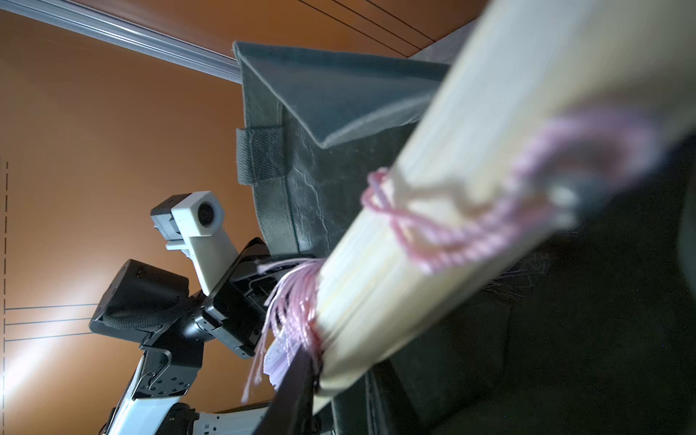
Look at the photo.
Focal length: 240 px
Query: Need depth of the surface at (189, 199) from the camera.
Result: 21.2 centimeters.
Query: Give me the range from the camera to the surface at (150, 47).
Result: 59.9 centimeters.
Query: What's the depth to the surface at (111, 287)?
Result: 25.2 centimeters.
